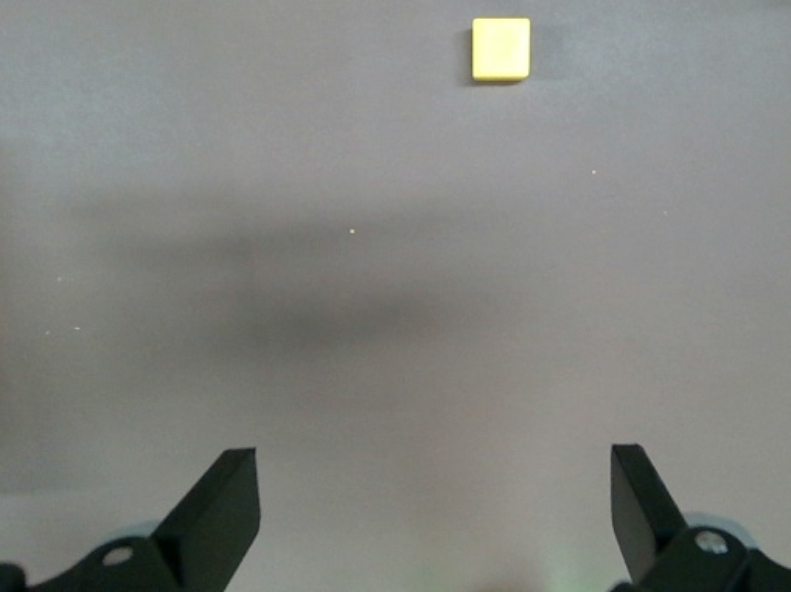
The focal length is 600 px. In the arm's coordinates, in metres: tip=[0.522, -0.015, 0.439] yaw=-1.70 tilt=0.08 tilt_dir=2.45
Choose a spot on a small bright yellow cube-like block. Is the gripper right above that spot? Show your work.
Small bright yellow cube-like block: at (499, 41)
Spot straight below the gripper: (478, 218)
Gap right in the image ≈ 0.021 m
Gap up in the image ≈ 0.162 m
Image right, in the arm's axes = (cos(yaw), sin(yaw)) = (cos(-1.70), sin(-1.70)) = (-0.129, -0.992)
Image up, in the arm's axes = (-sin(yaw), cos(yaw)) = (0.992, -0.129)
Move = gap right × image right + gap up × image up = 0.021 × (-0.129, -0.992) + 0.162 × (0.992, -0.129) = (0.158, -0.042) m
Target = tip + move = (0.522, -0.015) + (0.158, -0.042) = (0.680, -0.057) m
Distance to move = √(0.158² + (-0.042)²) = 0.163 m
Lined up (within 0.02 m)? 0.163 ≥ 0.02, so no
